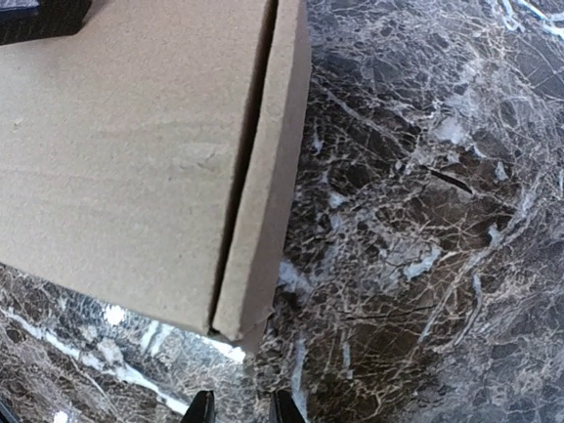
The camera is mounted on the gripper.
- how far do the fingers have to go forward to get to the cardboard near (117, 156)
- 1.5 centimetres.
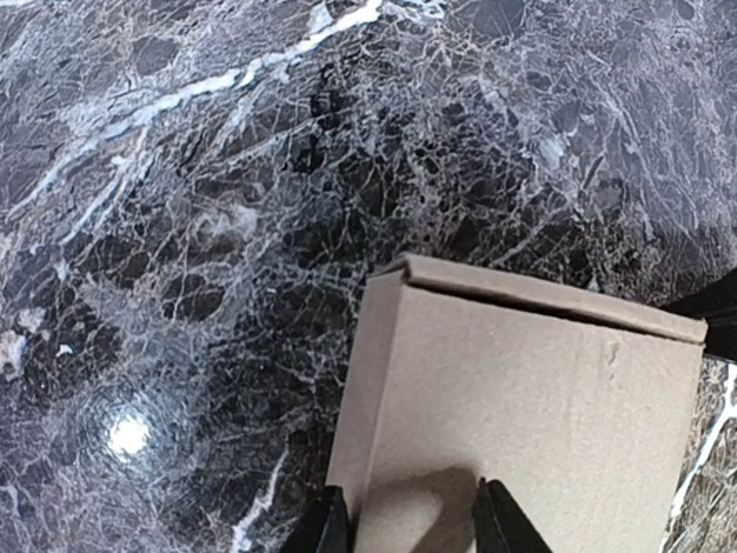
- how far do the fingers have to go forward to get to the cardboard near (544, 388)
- 1.6 centimetres.
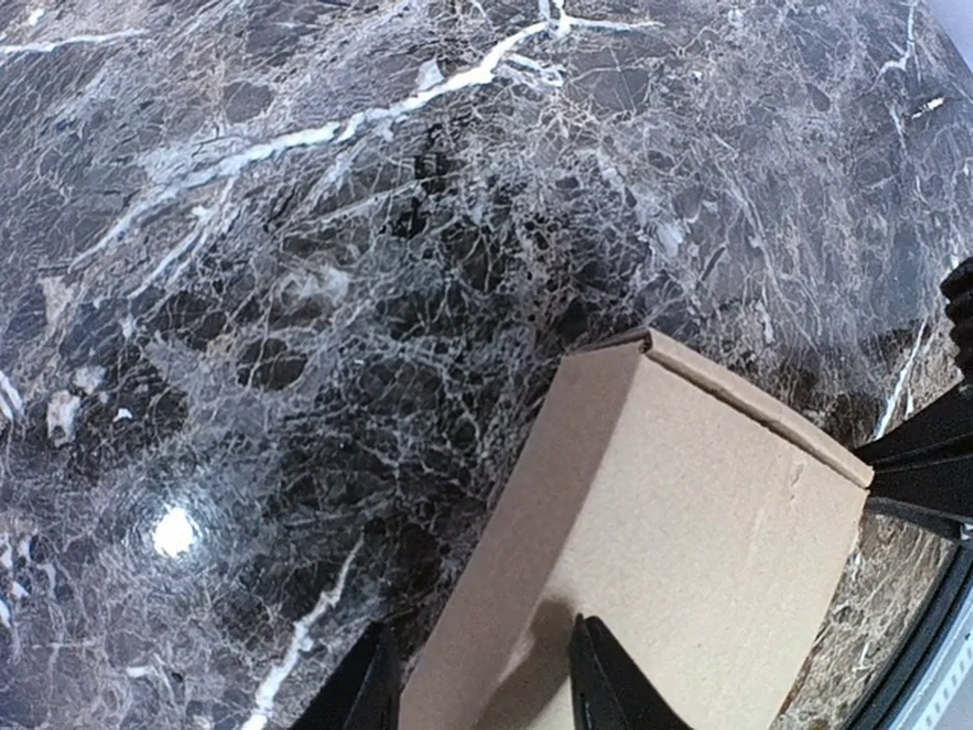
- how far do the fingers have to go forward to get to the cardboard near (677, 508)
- 1.8 centimetres.
